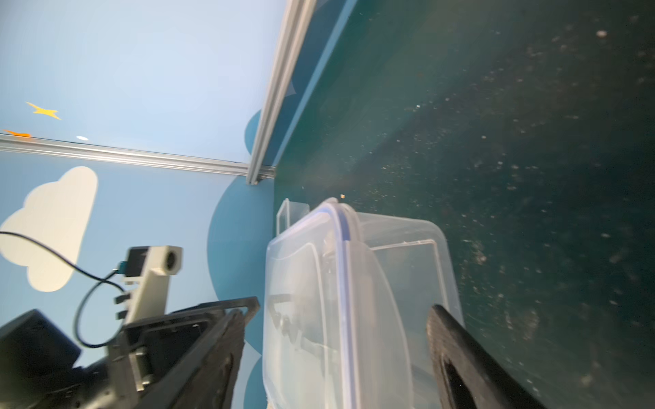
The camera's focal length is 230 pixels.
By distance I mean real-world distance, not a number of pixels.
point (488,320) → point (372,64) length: 24.0 cm.
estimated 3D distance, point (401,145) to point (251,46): 37.8 cm.
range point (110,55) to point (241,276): 57.9 cm.
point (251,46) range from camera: 43.1 cm.
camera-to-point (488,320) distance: 12.6 cm.
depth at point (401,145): 20.3 cm.
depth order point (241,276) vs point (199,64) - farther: Point (241,276).
